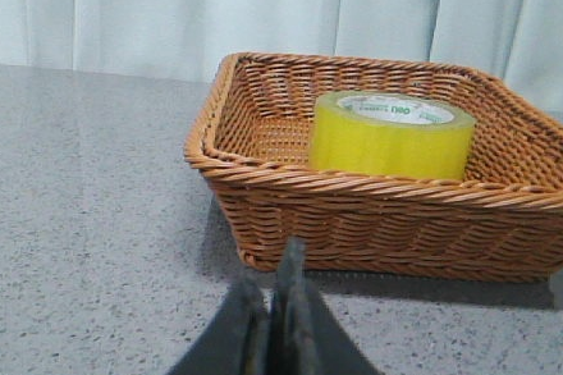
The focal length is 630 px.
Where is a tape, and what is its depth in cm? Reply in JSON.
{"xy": [378, 133], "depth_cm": 39.7}
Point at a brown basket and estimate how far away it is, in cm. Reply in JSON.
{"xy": [540, 196], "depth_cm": 29.2}
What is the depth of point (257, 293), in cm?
10.6
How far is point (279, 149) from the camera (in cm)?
51.9
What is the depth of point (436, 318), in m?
0.310
